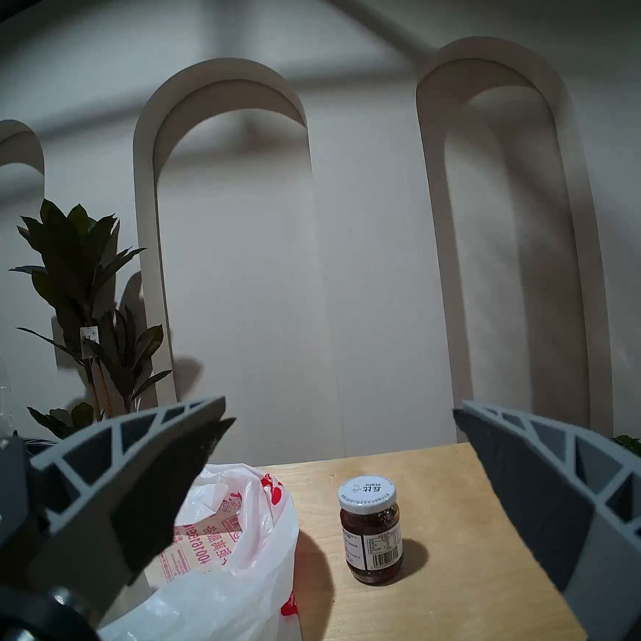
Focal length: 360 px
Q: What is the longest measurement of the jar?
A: My estimate is 105 mm.
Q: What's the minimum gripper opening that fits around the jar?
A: Approximately 55 mm.
